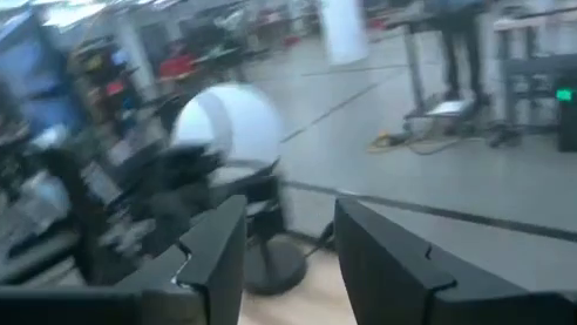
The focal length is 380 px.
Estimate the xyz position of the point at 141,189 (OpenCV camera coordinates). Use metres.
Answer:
(-0.176, 0.032, 0.444)

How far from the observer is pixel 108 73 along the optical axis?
238.4 cm

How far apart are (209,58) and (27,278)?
12.954 feet

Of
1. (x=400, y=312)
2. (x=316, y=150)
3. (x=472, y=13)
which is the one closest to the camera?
(x=400, y=312)

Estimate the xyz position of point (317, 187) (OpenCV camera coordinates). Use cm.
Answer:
(21.8, 19.0, 303.7)

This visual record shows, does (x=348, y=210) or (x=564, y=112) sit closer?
(x=348, y=210)

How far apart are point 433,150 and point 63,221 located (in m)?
2.753

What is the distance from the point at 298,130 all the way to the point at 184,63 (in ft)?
5.261

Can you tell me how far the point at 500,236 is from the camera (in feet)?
6.732

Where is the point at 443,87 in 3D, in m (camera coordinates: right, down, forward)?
(1.442, -0.706, 3.648)

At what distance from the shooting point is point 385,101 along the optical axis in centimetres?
429.8

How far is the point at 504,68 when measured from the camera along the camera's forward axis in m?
2.913

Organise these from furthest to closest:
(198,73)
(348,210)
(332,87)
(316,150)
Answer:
(332,87)
(198,73)
(316,150)
(348,210)

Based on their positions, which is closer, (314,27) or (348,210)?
(348,210)

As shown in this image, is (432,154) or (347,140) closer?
(432,154)

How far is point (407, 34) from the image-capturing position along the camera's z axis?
136.47 inches

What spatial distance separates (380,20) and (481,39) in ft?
5.492

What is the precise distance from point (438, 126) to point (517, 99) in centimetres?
62.5

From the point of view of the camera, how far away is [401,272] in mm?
71

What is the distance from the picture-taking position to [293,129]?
4315 millimetres

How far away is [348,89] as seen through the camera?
481.8 centimetres

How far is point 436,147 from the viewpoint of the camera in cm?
317.4

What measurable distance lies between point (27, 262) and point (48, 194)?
314 millimetres
